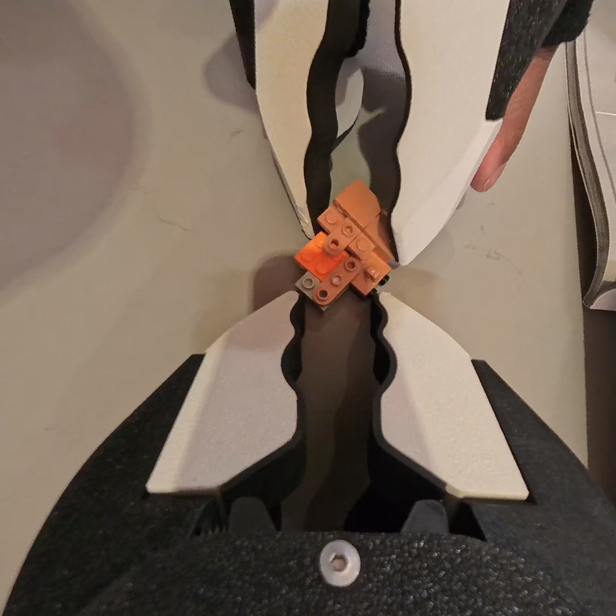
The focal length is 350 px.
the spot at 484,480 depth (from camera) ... 6.2 centimetres
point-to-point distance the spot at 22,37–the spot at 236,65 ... 10.0 centimetres
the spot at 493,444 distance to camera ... 6.8 centimetres
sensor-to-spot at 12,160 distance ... 16.7 centimetres
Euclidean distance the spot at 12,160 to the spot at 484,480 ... 21.5 centimetres
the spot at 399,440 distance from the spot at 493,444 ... 1.9 centimetres
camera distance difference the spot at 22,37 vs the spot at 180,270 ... 2.9 centimetres
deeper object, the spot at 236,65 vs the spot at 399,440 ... the spot at 236,65
